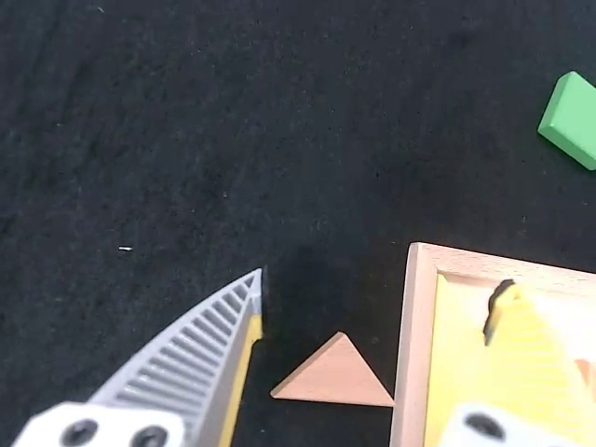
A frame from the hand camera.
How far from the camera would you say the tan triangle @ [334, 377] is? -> Depth: 16.0 cm.
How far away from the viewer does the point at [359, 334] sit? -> Roughly 16.8 cm from the viewpoint.
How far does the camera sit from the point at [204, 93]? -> It's about 16.8 cm away.
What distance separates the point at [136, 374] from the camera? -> It's roughly 8.7 cm from the lens.
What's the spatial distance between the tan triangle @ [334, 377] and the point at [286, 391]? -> Roughly 1.9 cm in a straight line.
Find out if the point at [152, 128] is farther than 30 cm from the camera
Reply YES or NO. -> NO
